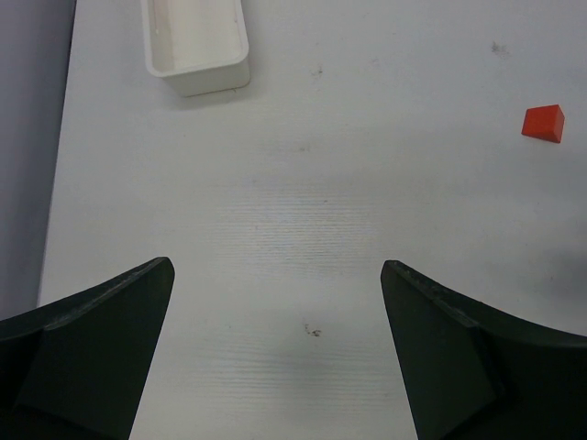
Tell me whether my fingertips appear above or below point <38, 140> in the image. below
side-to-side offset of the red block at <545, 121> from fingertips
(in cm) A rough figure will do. right by 26 centimeters
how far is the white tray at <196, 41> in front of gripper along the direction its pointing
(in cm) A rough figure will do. 33 centimeters
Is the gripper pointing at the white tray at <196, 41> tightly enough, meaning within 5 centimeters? nope
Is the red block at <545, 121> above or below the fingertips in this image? above
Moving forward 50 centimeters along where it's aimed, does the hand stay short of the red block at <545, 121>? nope
